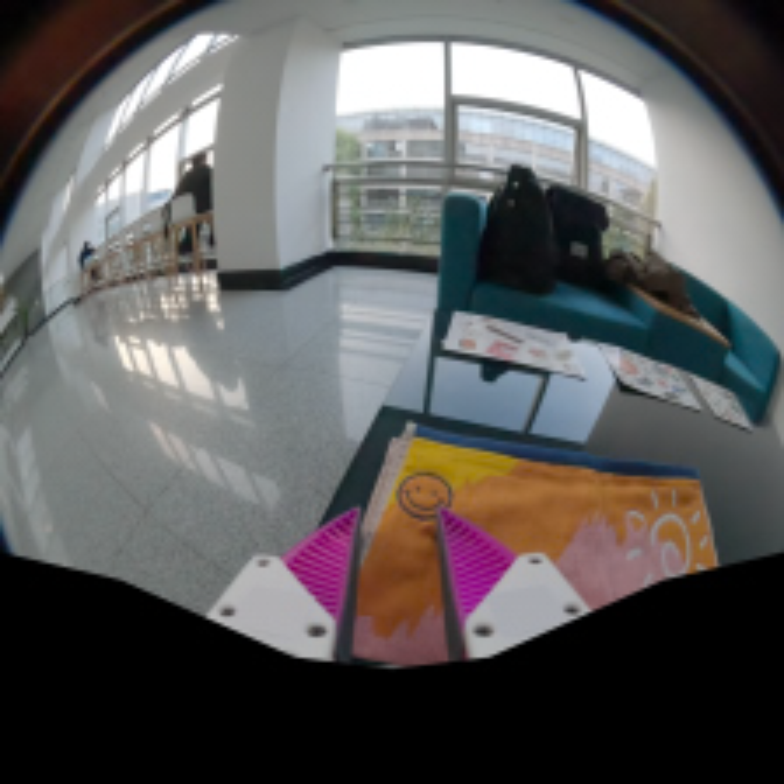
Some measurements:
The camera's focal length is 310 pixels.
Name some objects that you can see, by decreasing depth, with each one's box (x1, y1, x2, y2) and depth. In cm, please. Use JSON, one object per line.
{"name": "black backpack", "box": [546, 186, 609, 287], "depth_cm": 94.2}
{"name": "black backpack", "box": [480, 164, 556, 294], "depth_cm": 73.9}
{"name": "printed paper sheet", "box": [444, 312, 584, 378], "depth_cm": 46.0}
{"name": "orange cloth", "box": [354, 438, 718, 665], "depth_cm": 16.6}

